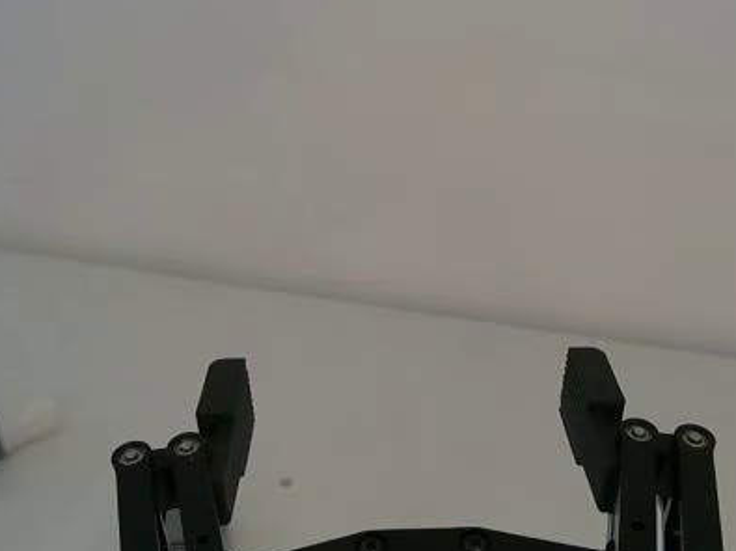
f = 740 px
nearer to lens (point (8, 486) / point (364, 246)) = Point (8, 486)
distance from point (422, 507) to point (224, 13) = 29 cm
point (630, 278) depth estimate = 44 cm
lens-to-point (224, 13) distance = 42 cm
